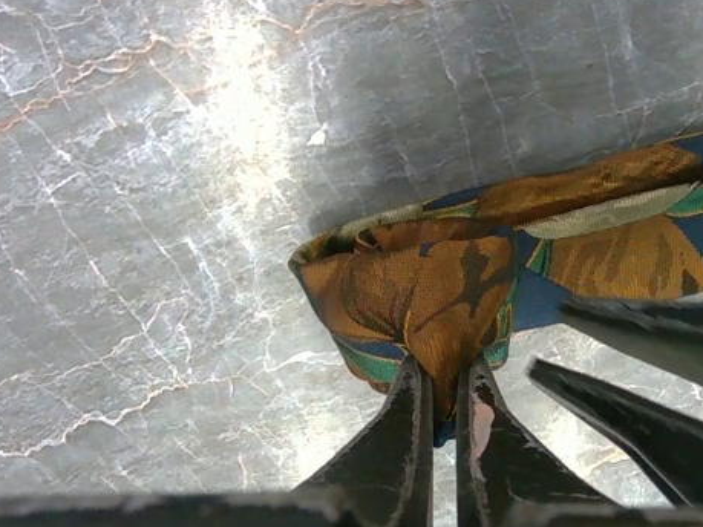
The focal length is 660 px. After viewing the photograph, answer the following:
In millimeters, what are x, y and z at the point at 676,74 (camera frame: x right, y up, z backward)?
(83, 49, -160)

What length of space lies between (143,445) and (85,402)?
0.021 m

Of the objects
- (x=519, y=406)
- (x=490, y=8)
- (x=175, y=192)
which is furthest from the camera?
(x=519, y=406)

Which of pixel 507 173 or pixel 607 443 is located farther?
pixel 607 443

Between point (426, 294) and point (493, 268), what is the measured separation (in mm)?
15

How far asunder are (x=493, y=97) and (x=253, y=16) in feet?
0.198

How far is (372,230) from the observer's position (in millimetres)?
171

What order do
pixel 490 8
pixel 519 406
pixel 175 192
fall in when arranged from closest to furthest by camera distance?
pixel 490 8 → pixel 175 192 → pixel 519 406

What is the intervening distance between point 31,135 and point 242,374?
0.083 meters

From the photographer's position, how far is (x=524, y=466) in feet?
0.265

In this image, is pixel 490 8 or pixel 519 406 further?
pixel 519 406

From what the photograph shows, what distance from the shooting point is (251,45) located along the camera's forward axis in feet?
0.540

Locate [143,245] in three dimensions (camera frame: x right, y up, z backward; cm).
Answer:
(-5.4, 0.4, -18.7)

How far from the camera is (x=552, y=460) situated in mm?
84

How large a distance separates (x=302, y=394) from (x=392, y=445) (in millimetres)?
114

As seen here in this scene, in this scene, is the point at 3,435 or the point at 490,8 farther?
the point at 3,435

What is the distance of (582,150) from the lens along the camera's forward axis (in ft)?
0.556

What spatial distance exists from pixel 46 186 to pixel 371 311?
0.097 metres

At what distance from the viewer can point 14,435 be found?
213 millimetres

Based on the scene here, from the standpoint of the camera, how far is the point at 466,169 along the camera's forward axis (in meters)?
0.173

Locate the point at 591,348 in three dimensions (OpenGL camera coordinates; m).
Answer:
(0.073, -0.026, -0.193)

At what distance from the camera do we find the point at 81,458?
0.709ft

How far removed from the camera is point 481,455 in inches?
3.39
